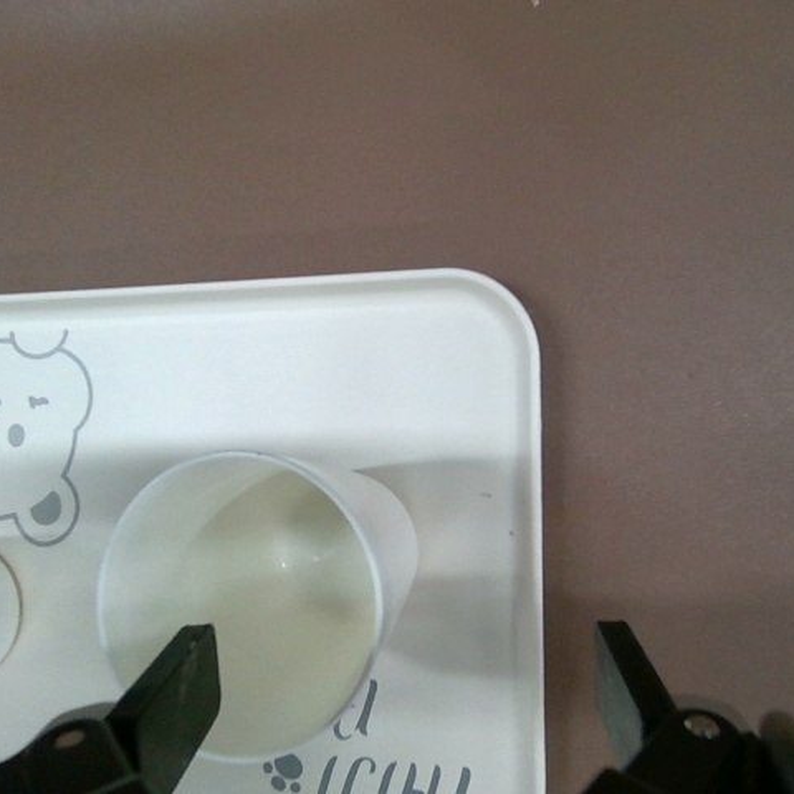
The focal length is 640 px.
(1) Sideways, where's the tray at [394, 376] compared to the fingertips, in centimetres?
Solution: 0.8 centimetres left
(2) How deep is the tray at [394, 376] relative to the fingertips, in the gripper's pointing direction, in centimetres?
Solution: approximately 8.2 centimetres
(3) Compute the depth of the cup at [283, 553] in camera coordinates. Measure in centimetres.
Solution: approximately 23.6 centimetres
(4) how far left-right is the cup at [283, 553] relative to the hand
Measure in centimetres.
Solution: 4.9 centimetres left
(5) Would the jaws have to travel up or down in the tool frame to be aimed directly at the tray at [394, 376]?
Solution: up
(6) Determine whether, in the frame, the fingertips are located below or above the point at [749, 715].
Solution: above
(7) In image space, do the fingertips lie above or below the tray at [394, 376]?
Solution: below
